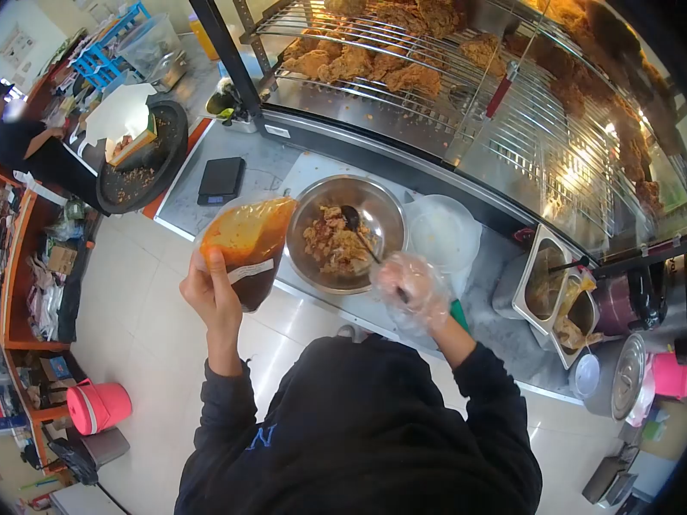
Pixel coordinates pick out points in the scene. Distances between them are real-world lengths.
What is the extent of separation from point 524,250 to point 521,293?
15.8 cm

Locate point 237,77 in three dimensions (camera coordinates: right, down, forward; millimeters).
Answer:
(-188, -331, 375)

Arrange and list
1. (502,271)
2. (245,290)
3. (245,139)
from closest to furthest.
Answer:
(245,290), (502,271), (245,139)

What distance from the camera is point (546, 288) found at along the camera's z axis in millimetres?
360

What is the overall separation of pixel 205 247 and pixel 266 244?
0.074 meters

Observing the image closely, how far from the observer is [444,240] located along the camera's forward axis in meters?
0.511

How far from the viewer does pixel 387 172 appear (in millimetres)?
538

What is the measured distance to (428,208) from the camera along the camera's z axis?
0.519 m

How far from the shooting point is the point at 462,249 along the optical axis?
0.508 m

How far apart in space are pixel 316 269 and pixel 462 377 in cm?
33.2

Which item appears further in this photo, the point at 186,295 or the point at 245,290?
the point at 245,290

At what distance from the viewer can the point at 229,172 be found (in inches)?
22.36

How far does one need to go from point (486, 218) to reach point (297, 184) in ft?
1.404

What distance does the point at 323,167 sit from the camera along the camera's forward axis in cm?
57.6

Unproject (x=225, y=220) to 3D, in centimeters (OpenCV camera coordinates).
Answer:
(-10.7, -3.4, 22.2)

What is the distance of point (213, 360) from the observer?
28.2 cm

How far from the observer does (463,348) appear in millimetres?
355

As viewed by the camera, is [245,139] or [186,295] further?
[245,139]

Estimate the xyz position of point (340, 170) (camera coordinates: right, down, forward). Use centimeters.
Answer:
(-0.6, -19.5, 57.2)

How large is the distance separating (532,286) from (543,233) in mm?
101

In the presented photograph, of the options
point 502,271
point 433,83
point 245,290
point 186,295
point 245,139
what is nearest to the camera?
point 186,295

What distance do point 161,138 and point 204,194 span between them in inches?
10.29

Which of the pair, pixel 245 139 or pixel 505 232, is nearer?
pixel 505 232
